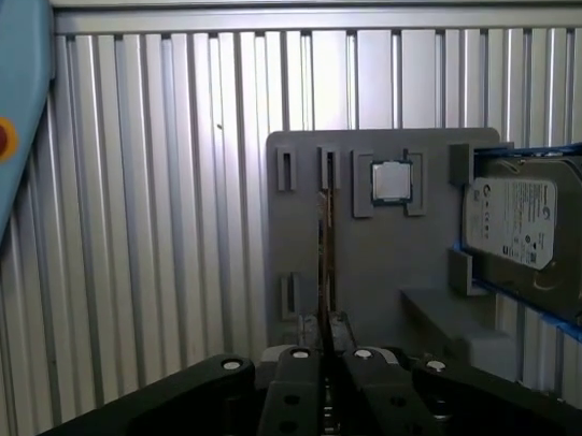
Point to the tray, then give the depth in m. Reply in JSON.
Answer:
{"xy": [420, 246], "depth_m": 0.378}

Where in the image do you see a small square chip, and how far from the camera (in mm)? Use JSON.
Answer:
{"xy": [389, 182], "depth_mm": 358}

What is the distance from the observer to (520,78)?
1.223ft

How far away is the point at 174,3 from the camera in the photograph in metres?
0.348

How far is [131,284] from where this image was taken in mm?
380

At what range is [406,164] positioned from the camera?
14.08 inches

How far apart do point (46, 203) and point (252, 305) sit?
7.87 inches

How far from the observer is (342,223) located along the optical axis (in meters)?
0.372

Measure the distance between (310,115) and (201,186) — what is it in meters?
0.113

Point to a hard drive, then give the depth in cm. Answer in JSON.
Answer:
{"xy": [527, 235], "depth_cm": 28.4}

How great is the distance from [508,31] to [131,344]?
43.6 cm

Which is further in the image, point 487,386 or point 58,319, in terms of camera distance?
point 58,319

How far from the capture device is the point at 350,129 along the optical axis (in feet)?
1.212

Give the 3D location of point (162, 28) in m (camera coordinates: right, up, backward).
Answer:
(-0.108, 0.160, -0.352)

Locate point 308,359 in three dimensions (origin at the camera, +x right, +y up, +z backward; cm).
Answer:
(0.5, -4.0, -12.0)

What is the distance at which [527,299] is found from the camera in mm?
289

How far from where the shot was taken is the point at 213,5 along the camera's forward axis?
35.4cm

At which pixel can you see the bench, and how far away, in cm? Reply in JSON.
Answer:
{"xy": [162, 214], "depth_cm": 37.2}

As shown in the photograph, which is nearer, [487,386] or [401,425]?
[401,425]

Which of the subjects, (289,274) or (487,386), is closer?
(487,386)

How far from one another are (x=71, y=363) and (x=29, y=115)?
22.0 centimetres
